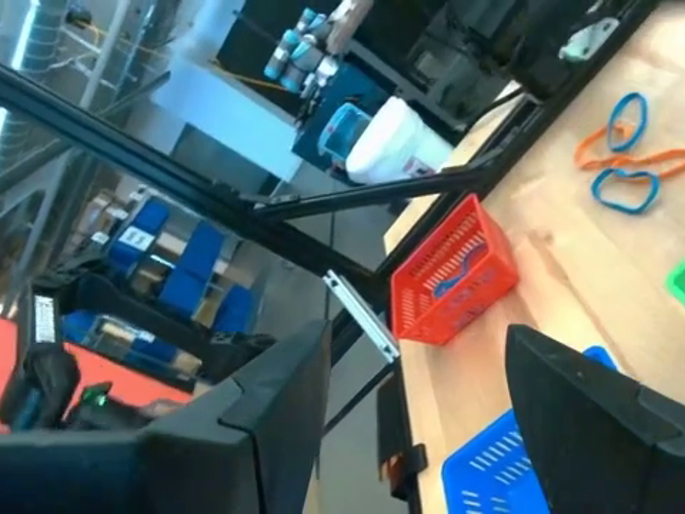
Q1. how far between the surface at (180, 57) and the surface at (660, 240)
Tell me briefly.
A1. Approximately 4.63 m.

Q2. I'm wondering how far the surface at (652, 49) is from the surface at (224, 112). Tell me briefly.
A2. Somewhere around 4.39 m.

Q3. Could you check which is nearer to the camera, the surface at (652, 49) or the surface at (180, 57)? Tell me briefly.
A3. The surface at (652, 49) is closer.

